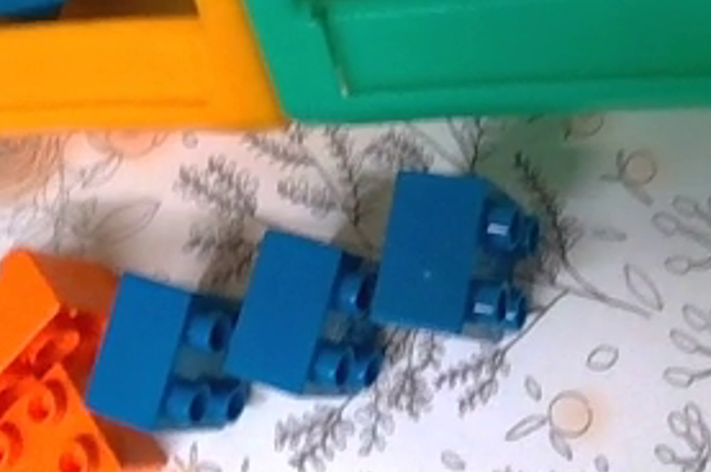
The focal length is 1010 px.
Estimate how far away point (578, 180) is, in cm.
22.3
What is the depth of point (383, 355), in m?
0.225
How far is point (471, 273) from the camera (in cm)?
19.5
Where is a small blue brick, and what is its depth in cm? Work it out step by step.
Location: (157, 373)
Edge pixels: (157, 430), (193, 294)
Size in pixels = sqrt((193 - 157)^2 + (430 - 294)^2) = 141 px
Physical size ≈ 3.0 cm
Depth = focal length * physical size / size in pixels = 1010 * 3.0 / 141 = 21.5 cm
